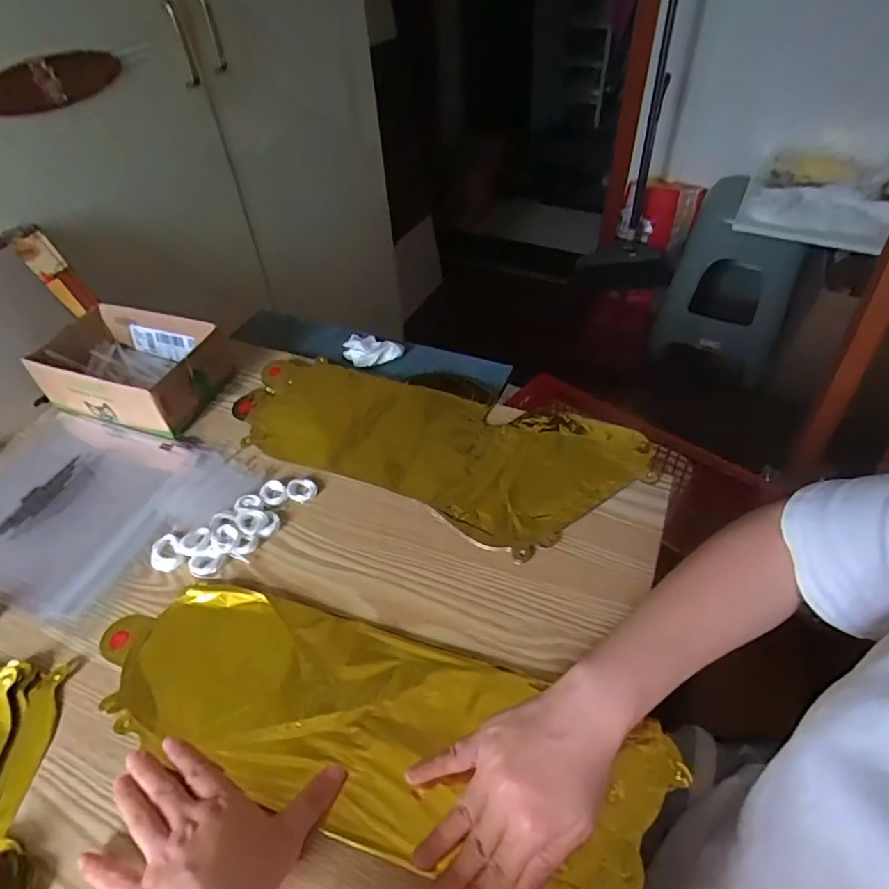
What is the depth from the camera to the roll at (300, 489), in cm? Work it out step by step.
Edge pixels: (285, 490), (318, 490)
True size parallel to the image plane ≈ 3.3 cm
Size in the image = 318 − 285 = 33 px
Focal length ≈ 540 px
Depth = focal length × true size ÷ size in the image = 540 × 3.3 ÷ 33 = 54.0 cm
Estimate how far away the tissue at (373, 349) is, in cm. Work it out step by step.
Edge pixels: (342, 347), (404, 352)
True size parallel to the image plane ≈ 8.0 cm
Size in the image = √((404 − 342)² + (352 − 347)²) = 62 px
Depth = focal length × true size ÷ size in the image = 540 × 8.0 ÷ 62 = 69.7 cm
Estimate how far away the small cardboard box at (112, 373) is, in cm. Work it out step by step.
Edge pixels: (25, 355), (213, 398)
True size parallel to the image plane ≈ 23.3 cm
Size in the image = √((213 − 25)² + (398 − 355)²) = 193 px
Depth = focal length × true size ÷ size in the image = 540 × 23.3 ÷ 193 = 65.2 cm
